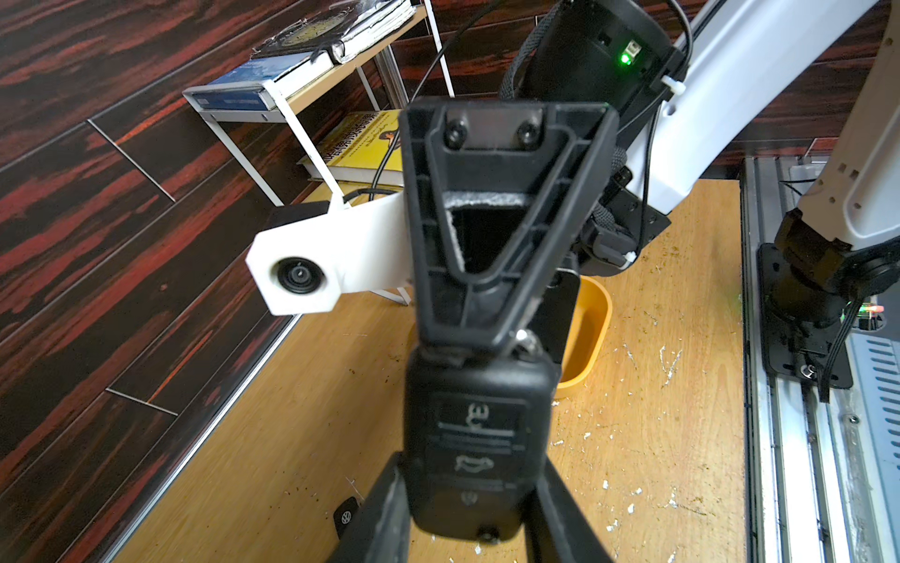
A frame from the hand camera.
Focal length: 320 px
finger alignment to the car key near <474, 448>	Right by 0.3 centimeters; up by 2.3 centimeters.
